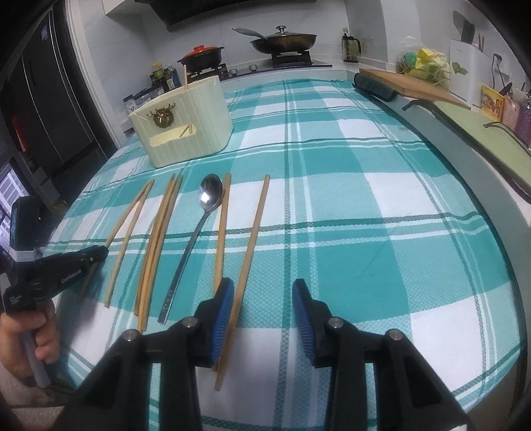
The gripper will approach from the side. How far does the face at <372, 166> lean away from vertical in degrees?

90

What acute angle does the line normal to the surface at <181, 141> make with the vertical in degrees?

88

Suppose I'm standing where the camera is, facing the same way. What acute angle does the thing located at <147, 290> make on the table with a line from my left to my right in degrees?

70

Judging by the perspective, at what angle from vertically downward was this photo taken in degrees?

44

